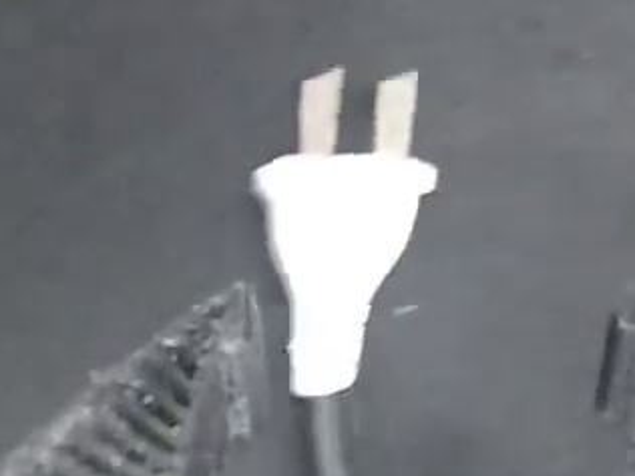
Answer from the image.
The distance between the lens and the point at x=579, y=382 is 164mm.
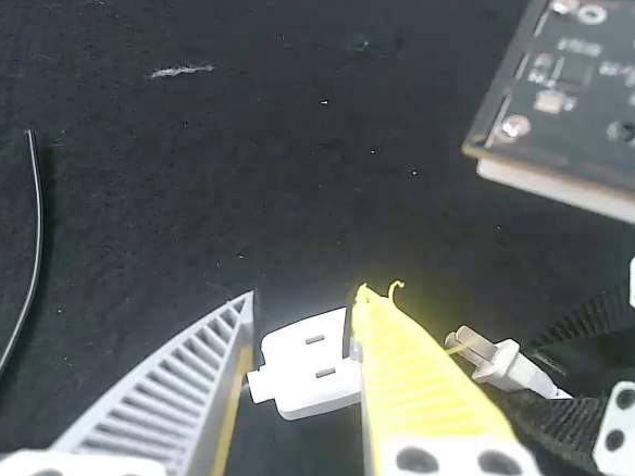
The distance between the lens and the point at x=121, y=311 is 191mm.
